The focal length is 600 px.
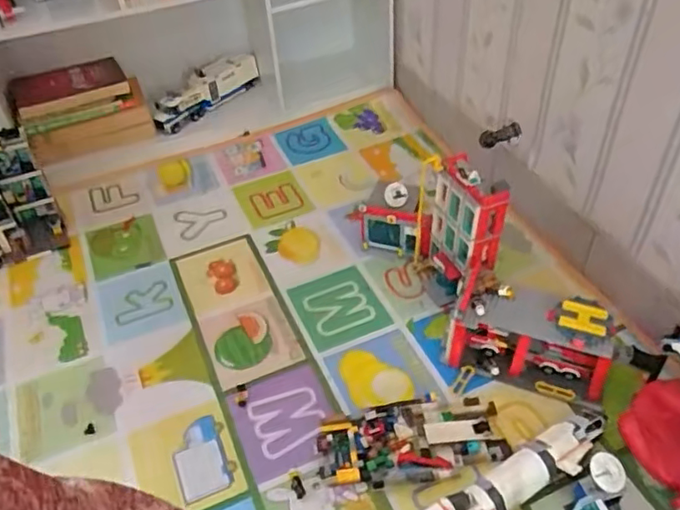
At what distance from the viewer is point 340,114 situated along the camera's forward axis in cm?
148.0

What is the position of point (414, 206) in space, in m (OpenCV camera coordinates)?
(0.136, -0.090, 1.104)

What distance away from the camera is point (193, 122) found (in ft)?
4.760

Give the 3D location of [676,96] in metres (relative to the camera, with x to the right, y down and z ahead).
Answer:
(0.452, -0.213, 0.808)

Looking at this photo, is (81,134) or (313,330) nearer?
(313,330)

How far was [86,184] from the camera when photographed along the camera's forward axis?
4.702 feet

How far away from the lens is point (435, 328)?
103.3cm

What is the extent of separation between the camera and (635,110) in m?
0.878

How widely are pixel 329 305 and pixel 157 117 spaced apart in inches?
26.05

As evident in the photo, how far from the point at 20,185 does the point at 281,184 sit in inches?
21.47

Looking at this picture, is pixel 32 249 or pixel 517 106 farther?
pixel 32 249

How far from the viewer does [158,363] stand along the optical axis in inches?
40.47

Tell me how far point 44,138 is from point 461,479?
3.754ft

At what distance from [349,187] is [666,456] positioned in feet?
2.624

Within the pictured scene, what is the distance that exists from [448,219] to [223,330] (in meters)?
0.440

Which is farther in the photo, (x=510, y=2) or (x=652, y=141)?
(x=510, y=2)

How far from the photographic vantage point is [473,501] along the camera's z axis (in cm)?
77.8

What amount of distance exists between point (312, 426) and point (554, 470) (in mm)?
350

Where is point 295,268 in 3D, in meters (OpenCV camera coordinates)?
(-0.087, 0.026, 1.168)

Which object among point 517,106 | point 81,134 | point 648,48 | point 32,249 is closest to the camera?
point 648,48

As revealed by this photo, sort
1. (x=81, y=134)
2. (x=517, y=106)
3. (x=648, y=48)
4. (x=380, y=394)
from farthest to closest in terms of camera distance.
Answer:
(x=81, y=134) > (x=517, y=106) > (x=380, y=394) > (x=648, y=48)

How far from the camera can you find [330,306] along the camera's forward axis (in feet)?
3.587

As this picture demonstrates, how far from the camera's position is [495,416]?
0.905m
